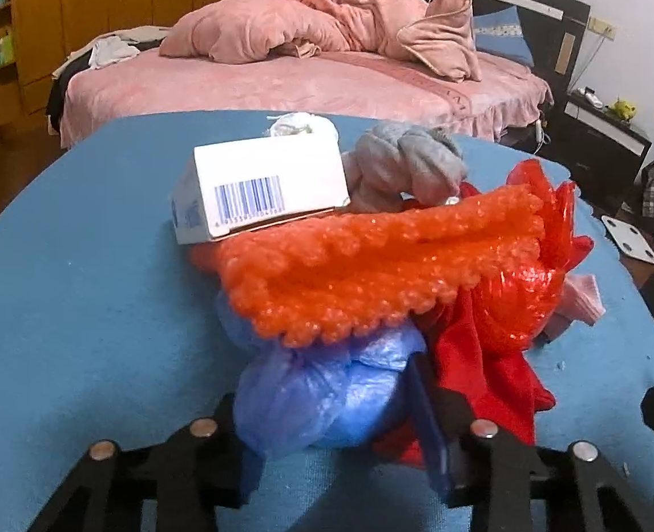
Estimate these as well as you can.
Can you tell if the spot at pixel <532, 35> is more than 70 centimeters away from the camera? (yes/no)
yes
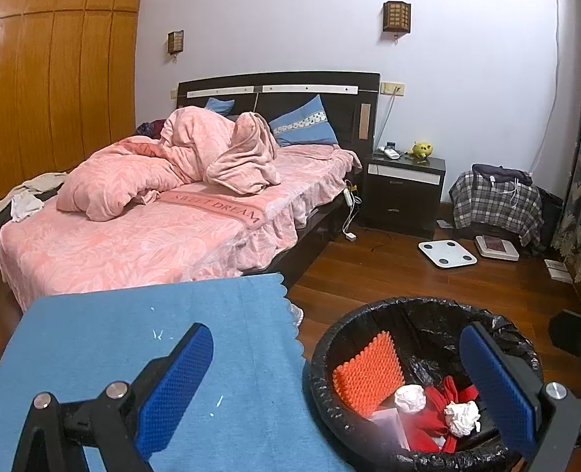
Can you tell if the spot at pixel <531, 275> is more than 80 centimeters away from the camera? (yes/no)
yes
